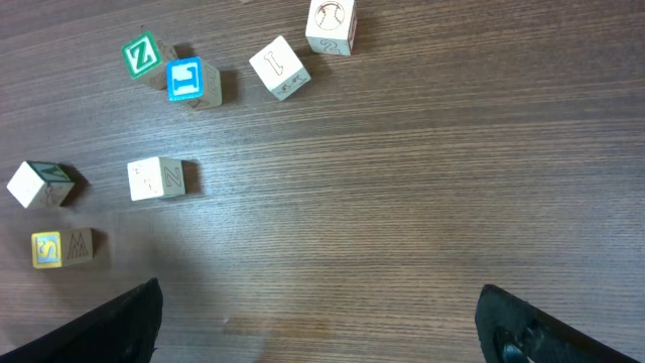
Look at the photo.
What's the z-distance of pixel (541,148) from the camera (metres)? 0.226 m
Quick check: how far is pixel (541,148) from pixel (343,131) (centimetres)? 14.0 cm
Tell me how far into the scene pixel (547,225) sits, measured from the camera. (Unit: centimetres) 22.4 cm
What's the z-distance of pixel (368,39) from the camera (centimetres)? 25.0 cm
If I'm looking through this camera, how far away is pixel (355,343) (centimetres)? 24.8 cm
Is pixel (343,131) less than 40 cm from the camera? yes
